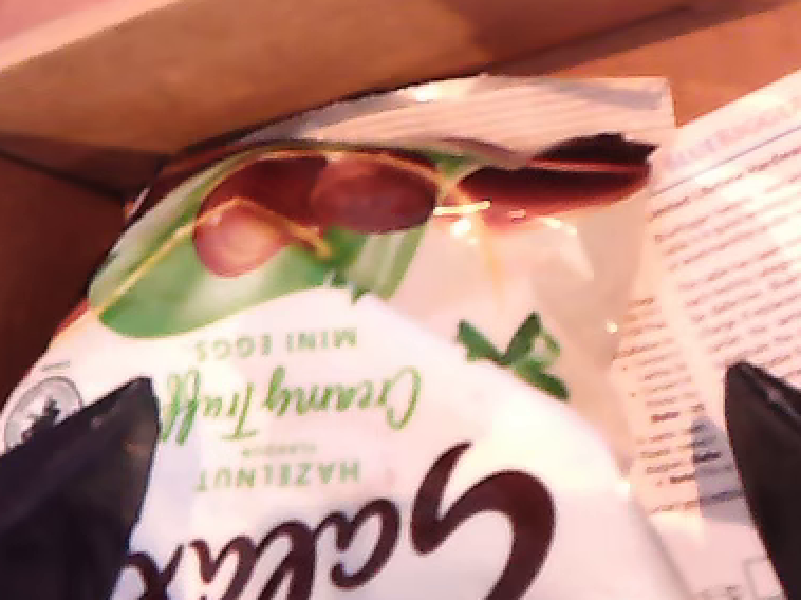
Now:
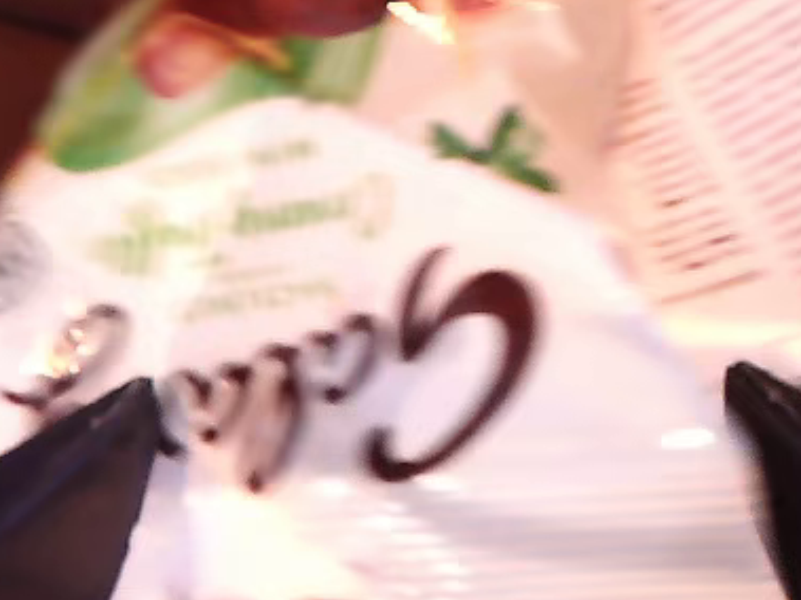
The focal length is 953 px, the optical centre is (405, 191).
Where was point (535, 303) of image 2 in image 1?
[544, 505]
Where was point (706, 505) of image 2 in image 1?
out of view
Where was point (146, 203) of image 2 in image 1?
[188, 373]
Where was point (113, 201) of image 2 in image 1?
[157, 365]
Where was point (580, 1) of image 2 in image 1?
[596, 226]
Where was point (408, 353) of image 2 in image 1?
[421, 544]
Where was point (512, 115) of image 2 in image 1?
[531, 322]
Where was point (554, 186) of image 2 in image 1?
[565, 393]
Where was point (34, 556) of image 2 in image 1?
on the gripper
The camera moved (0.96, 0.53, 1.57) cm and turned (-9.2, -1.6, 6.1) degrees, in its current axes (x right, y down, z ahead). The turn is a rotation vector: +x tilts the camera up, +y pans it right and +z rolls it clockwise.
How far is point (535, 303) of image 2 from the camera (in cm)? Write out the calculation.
In image 1: (544, 505)
Lens distortion: small
With the camera's turn undone = (544, 505) rotated by (9.2, 1.6, -6.1) degrees = (589, 327)
Shift in x = 589 - 535 = 54 px
Pixels from centre = 589 - 405 = 184 px
Depth = (focal length · move right - pixels from centre · move ahead) / shift = (953 · 0.96 - 184 · 1.57) / 54 = (914.88 - 288.88) / 54 = 626 / 54 = 11.6 cm
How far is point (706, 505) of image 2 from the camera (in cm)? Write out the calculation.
In image 1: out of view, so can't triangulate
Depth by eye ≈ 11.2 cm
